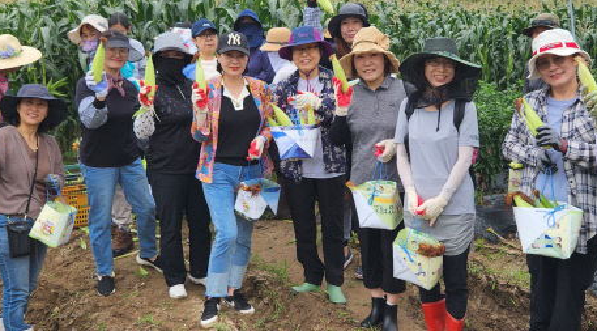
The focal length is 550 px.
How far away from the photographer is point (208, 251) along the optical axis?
4790 millimetres

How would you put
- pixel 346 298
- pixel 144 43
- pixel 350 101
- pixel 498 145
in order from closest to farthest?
1. pixel 350 101
2. pixel 346 298
3. pixel 498 145
4. pixel 144 43

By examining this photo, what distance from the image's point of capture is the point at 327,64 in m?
4.65

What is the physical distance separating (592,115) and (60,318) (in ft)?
13.7

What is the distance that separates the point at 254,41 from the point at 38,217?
8.18 feet

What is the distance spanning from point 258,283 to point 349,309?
34.1 inches

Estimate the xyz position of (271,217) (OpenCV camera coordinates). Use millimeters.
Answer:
(-333, 635, 6742)

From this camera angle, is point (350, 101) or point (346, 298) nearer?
point (350, 101)

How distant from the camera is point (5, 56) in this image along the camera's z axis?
4.68 meters

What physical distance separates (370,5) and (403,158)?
7978mm

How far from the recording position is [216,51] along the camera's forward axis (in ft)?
14.2

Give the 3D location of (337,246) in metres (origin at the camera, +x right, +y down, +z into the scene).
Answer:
(0.32, 0.66, 4.48)

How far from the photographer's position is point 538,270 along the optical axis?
10.9ft

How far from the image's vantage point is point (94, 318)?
436 centimetres

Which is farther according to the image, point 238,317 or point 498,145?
point 498,145

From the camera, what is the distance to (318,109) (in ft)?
13.2

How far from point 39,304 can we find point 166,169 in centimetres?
192

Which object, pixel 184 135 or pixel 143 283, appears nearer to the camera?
pixel 184 135

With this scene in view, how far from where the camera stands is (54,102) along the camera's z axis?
12.9 ft

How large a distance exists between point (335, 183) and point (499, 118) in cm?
207

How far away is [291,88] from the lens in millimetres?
4180

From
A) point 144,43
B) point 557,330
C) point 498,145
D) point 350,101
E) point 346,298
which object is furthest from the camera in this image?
point 144,43

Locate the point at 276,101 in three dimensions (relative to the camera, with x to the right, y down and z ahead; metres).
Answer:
(-0.17, -0.49, 4.20)
